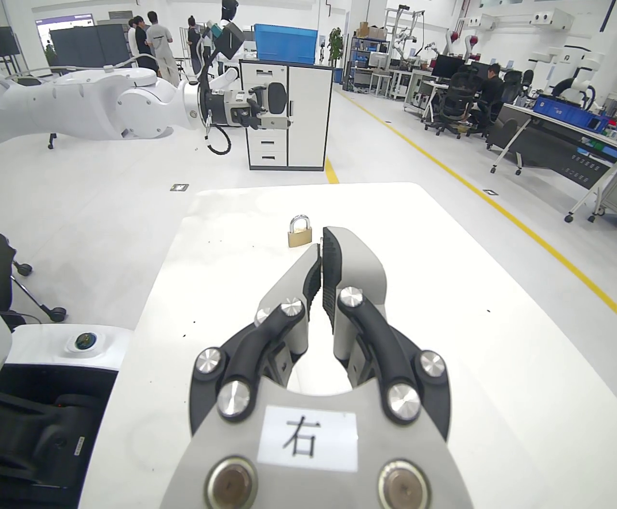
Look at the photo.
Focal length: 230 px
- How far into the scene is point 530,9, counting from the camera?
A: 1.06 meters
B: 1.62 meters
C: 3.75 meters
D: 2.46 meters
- C
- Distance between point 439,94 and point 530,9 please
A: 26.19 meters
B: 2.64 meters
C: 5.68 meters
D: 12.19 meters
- B
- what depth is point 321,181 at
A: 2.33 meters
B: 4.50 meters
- A
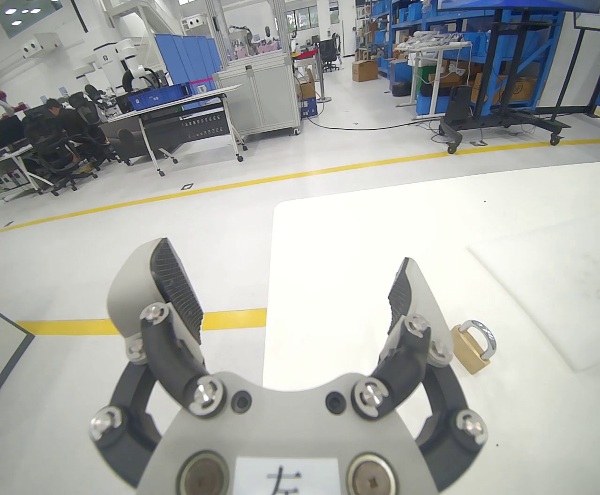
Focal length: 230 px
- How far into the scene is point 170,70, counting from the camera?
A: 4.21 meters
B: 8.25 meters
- A
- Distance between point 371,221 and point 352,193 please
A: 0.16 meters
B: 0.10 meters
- B
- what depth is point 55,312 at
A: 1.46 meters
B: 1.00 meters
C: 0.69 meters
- A
